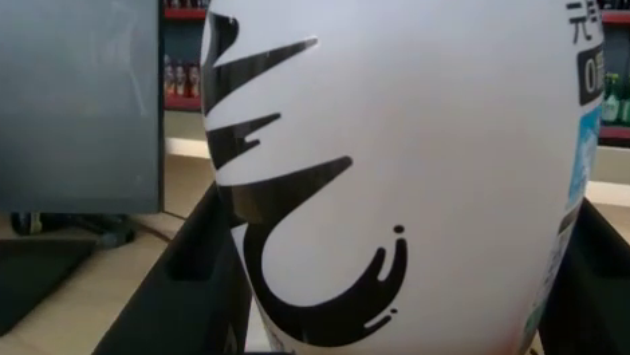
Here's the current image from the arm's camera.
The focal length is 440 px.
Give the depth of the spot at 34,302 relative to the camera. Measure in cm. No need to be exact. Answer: 46
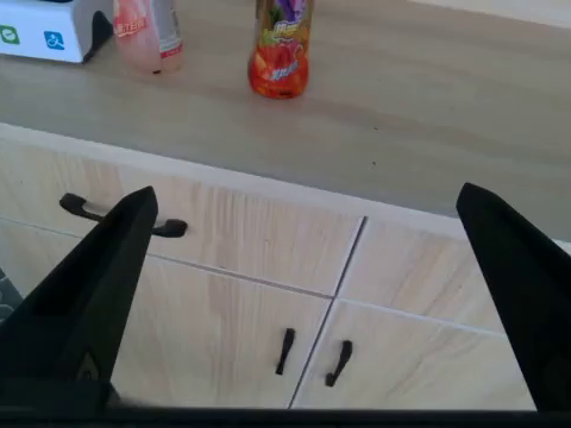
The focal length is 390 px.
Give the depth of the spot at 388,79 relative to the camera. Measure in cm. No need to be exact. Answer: 38
